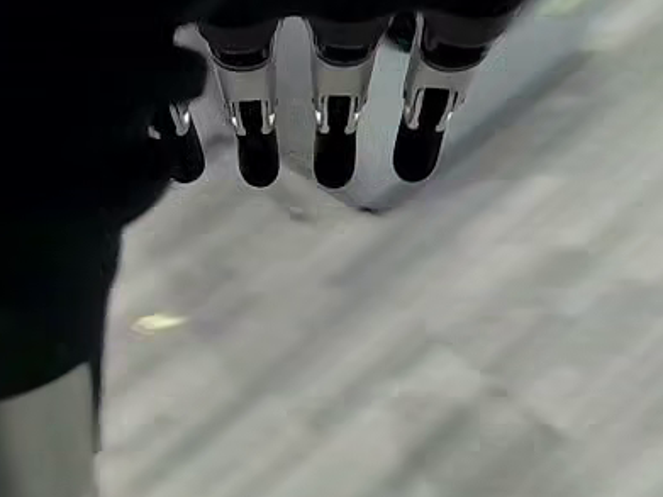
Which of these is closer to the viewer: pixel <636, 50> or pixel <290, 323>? pixel <290, 323>
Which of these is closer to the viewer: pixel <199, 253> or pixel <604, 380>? pixel <604, 380>
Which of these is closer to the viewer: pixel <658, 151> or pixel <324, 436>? pixel <324, 436>
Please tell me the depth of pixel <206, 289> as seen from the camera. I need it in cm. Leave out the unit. 94.8
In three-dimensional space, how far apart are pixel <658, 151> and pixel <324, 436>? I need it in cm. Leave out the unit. 64.6
